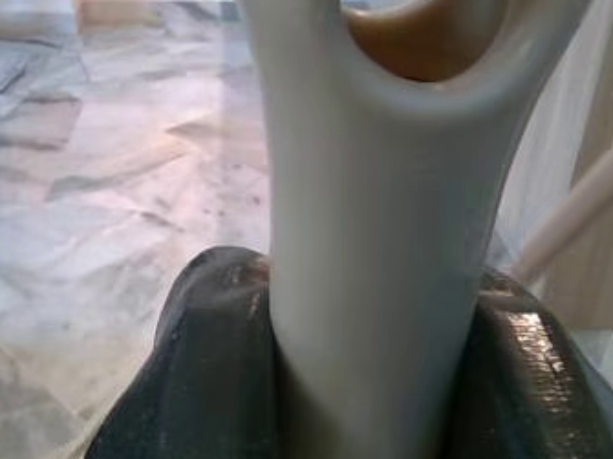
Question: Give me the depth of the spot at pixel (491,10). A rough figure will do. Don't use digits.
Answer: Sixty-six millimetres

Question: What is the depth value of the broom handle located at (407,220)? A rough figure will do. Don't use digits.
Answer: Sixty-three millimetres

Question: Tell me how far into the scene the spot at pixel (96,388) sits, measured from the camera. A rough figure will do. Don't use digits.
Answer: One thousand ninety-seven millimetres

Question: Of the spot at pixel (438,289) and the spot at pixel (10,341), which has the smaller depth?
Answer: The spot at pixel (438,289)

Question: How much distance separates the camera from the spot at pixel (21,434)? A rough figure will do. Don't use digits.
Answer: One thousand fifteen millimetres

